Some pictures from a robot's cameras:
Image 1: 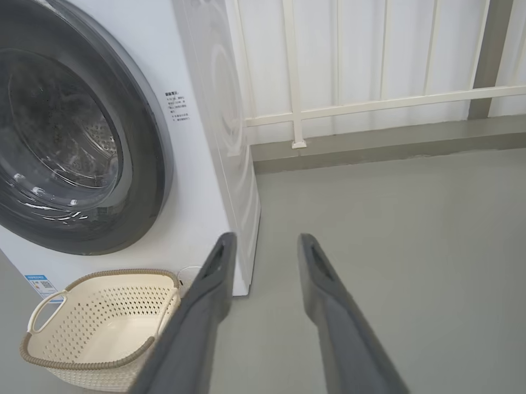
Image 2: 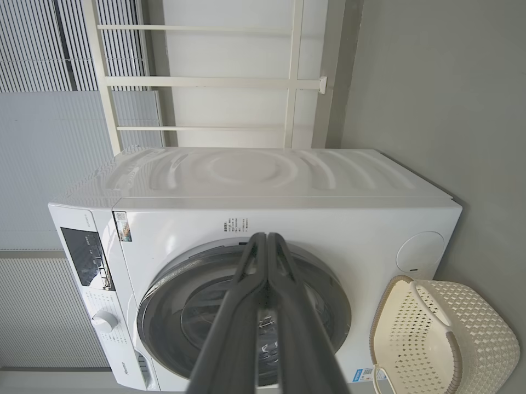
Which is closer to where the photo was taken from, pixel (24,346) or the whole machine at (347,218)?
Looking at pixel (24,346) and the whole machine at (347,218), what sits nearer the lens is the whole machine at (347,218).
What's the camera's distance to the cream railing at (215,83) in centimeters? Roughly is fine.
Measured from the camera, the cream railing at (215,83) is 107cm away.
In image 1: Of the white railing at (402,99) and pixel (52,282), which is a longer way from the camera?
Comparing how far the white railing at (402,99) and pixel (52,282) are from the camera, the farther is the white railing at (402,99).
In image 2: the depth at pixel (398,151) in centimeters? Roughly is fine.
Measured from the camera, pixel (398,151) is 76cm away.
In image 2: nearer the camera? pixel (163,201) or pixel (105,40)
Of pixel (163,201) and pixel (105,40), the shallower in depth is pixel (163,201).
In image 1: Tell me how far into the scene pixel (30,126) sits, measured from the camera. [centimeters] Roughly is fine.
The distance from the camera to pixel (30,126) is 52cm.
